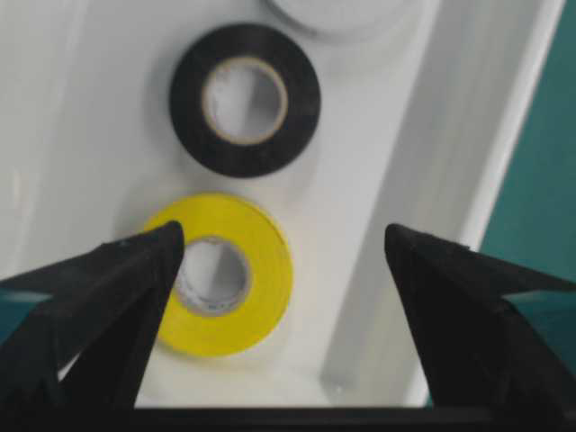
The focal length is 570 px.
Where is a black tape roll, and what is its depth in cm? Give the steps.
Location: (253, 40)
Edge pixels: (244, 23), (244, 176)
Size in the image = 176 - 23 = 153 px
Real size ≈ 6.6 cm
Distance = focal length * real size / size in the image = 570 * 6.6 / 153 = 24.6 cm
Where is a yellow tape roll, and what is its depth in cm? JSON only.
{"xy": [222, 216], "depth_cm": 24.9}
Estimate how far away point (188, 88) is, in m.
0.25
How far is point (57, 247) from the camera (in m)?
0.28
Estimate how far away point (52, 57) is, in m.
0.26
